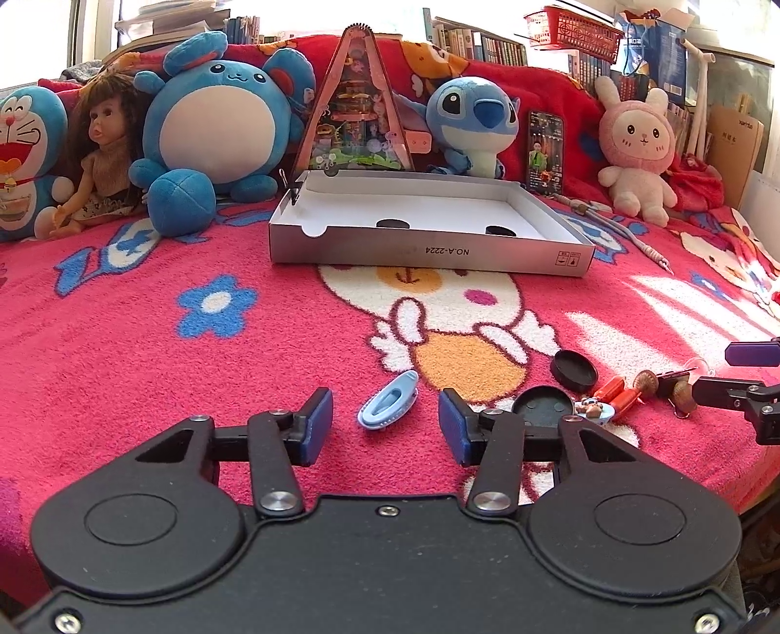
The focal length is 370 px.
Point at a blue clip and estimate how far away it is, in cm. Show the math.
Position in the image: (389, 406)
Edge pixels: (381, 390), (403, 416)
Apparent span = sqrt((403 - 381)^2 + (416 - 390)^2) = 34 px
Actual span ≈ 1.7 cm
Depth = focal length * actual span / apparent span = 370 * 1.7 / 34 = 18.5 cm
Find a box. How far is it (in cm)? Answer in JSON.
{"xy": [429, 251], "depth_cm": 29.5}
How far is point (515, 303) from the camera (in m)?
0.27
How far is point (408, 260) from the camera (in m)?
0.30
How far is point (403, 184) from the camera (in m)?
0.48
